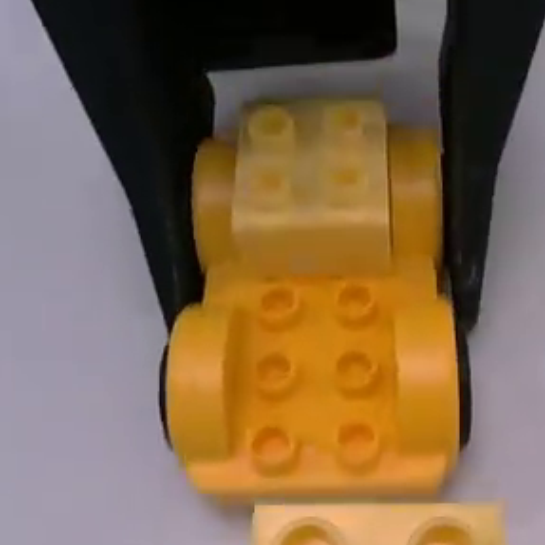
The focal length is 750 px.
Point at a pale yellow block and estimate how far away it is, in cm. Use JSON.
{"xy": [310, 198], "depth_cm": 15.1}
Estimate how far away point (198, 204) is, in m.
0.161
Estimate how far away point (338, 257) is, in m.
0.156
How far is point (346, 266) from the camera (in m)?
0.158
